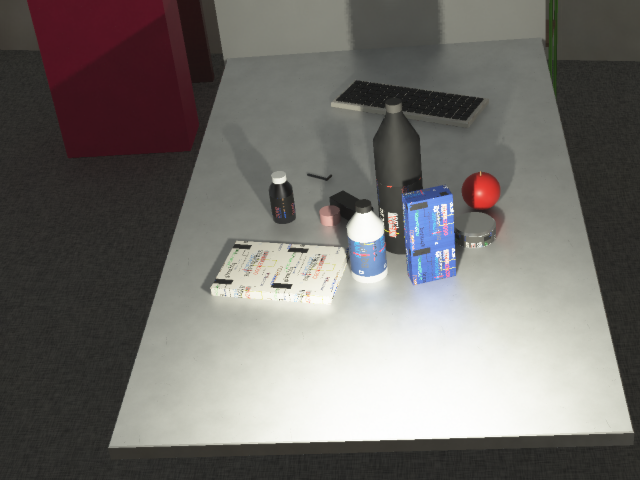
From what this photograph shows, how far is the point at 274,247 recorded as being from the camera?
88.34 inches

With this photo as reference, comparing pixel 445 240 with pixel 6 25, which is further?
pixel 6 25

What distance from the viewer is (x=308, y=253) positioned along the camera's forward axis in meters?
2.214

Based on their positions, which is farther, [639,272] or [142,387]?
[639,272]

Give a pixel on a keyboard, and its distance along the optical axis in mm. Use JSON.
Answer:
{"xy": [413, 103], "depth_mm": 2702}

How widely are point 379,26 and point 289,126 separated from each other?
1.527 ft

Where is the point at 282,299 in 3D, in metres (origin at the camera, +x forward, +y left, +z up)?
(2.122, 0.070, -0.112)

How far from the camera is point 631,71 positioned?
172.80 inches

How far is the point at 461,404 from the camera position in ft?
6.039

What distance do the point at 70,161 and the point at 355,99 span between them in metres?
1.818

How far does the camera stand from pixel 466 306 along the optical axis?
2.053 m

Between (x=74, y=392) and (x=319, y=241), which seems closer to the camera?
(x=319, y=241)

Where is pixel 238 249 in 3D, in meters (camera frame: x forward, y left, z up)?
(2.251, 0.162, -0.019)

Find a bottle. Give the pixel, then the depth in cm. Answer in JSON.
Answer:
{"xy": [366, 244], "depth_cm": 209.3}

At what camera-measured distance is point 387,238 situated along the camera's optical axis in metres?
2.205

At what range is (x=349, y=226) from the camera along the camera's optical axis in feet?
6.894

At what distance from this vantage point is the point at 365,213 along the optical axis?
207.9cm

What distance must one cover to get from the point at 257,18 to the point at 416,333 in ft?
4.213

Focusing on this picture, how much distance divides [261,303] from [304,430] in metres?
0.362
